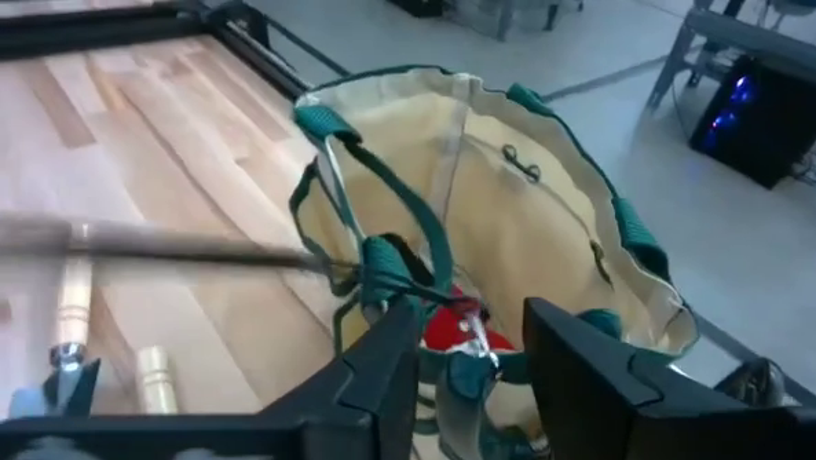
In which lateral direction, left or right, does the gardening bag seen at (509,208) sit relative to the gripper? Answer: right
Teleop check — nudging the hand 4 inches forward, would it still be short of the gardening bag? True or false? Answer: true
